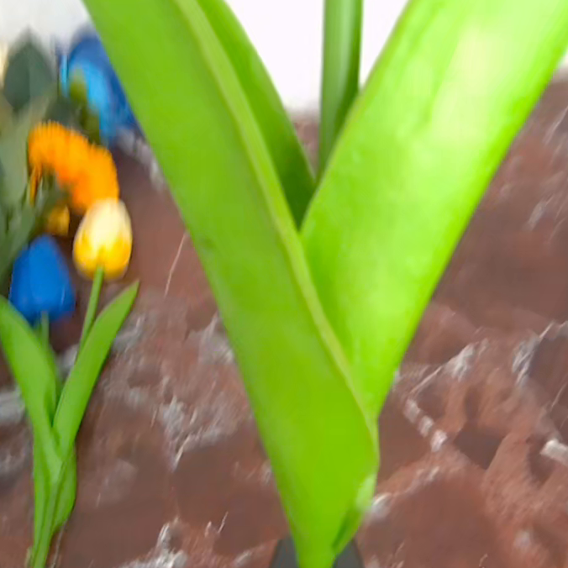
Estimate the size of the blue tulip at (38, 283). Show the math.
Real span ≈ 4.2 cm
Opposite edges: (23, 251), (57, 320)
Span in pixels = √((57 − 23)² + (320 − 251)²) = 77 px
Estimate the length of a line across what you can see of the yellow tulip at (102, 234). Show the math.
Real span ≈ 4.0 cm
Opposite edges: (102, 200), (102, 269)
Span in pixels = 269 − 200 = 69 px
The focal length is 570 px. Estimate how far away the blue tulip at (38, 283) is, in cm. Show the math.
Distance = focal length × real span ÷ span in pixels = 570 × 4.2 ÷ 77 = 31.1 cm
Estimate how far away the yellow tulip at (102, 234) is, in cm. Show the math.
Distance = focal length × real span ÷ span in pixels = 570 × 4.0 ÷ 69 = 33.0 cm
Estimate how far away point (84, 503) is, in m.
0.29
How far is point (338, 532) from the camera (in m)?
0.08
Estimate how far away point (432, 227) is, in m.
0.06
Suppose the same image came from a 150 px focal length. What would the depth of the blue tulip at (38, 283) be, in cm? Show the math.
Distance = focal length × real span ÷ span in pixels = 150 × 4.2 ÷ 77 = 8.2 cm
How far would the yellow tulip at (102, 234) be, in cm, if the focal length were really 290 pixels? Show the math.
Distance = focal length × real span ÷ span in pixels = 290 × 4.0 ÷ 69 = 16.8 cm
